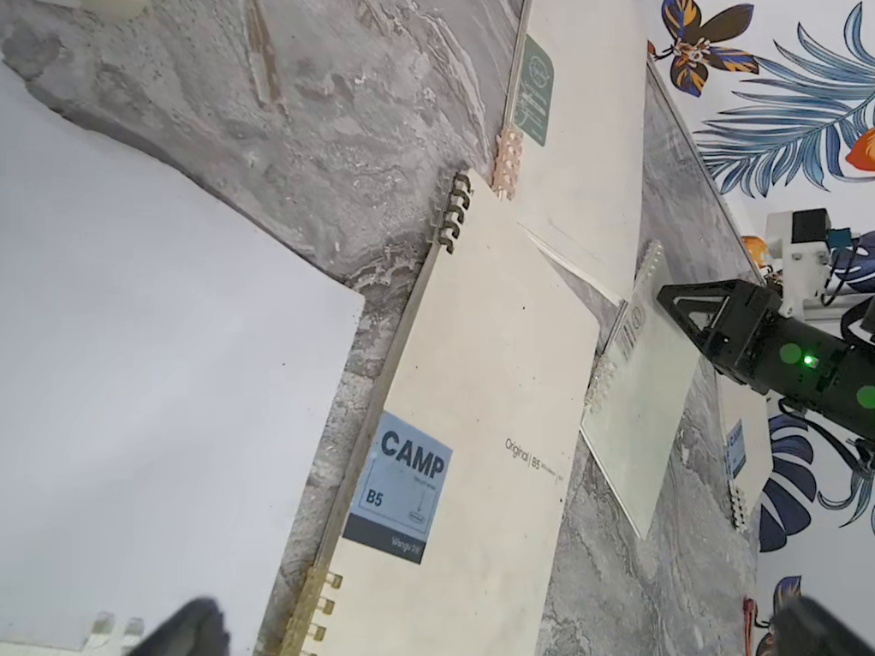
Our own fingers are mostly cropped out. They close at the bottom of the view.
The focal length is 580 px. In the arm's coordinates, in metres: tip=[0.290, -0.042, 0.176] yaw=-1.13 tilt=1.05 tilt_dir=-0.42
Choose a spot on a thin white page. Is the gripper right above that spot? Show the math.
Thin white page: at (17, 361)
Going straight down, the gripper lands at: (119, 509)
Error right in the picture ≈ -0.031 m
Error up in the picture ≈ 0.044 m
Picture right, in the arm's axes = (cos(yaw), sin(yaw)) = (cos(-1.13), sin(-1.13)) = (0.427, -0.904)
Picture up, in the arm's axes = (-sin(yaw), cos(yaw)) = (0.904, 0.427)
Move = error right · picture right + error up · picture up = -0.031 · (0.427, -0.904) + 0.044 · (0.904, 0.427) = (0.027, 0.047) m
Target = tip + move = (0.290, -0.042) + (0.027, 0.047) = (0.317, 0.005) m
Distance to move = √(0.027² + 0.047²) = 0.054 m
Lined up (within 0.02 m)? 0.054 ≥ 0.02, so no
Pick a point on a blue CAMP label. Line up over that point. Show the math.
Blue CAMP label: at (406, 468)
Going straight down, the gripper lands at: (119, 509)
Error right in the picture ≈ 0.127 m
Error up in the picture ≈ 0.000 m
Picture right, in the arm's axes = (cos(yaw), sin(yaw)) = (cos(-1.13), sin(-1.13)) = (0.427, -0.904)
Picture up, in the arm's axes = (-sin(yaw), cos(yaw)) = (0.904, 0.427)
Move = error right · picture right + error up · picture up = 0.127 · (0.427, -0.904) + 0.000 · (0.904, 0.427) = (0.054, -0.115) m
Target = tip + move = (0.290, -0.042) + (0.054, -0.115) = (0.344, -0.157) m
Distance to move = √(0.054² + (-0.115)²) = 0.127 m
Lined up before moving (within 0.02 m)? 0.127 ≥ 0.02, so no
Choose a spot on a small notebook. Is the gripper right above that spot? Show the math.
Small notebook: at (411, 636)
Going straight down, the gripper lands at: (119, 509)
Error right in the picture ≈ 0.133 m
Error up in the picture ≈ -0.077 m
Picture right, in the arm's axes = (cos(yaw), sin(yaw)) = (cos(-1.13), sin(-1.13)) = (0.427, -0.904)
Picture up, in the arm's axes = (-sin(yaw), cos(yaw)) = (0.904, 0.427)
Move = error right · picture right + error up · picture up = 0.133 · (0.427, -0.904) + (-0.077) · (0.904, 0.427) = (-0.013, -0.153) m
Target = tip + move = (0.290, -0.042) + (-0.013, -0.153) = (0.277, -0.195) m
Distance to move = √((-0.013)² + (-0.153)²) = 0.154 m
Lined up (within 0.02 m)? 0.154 ≥ 0.02, so no
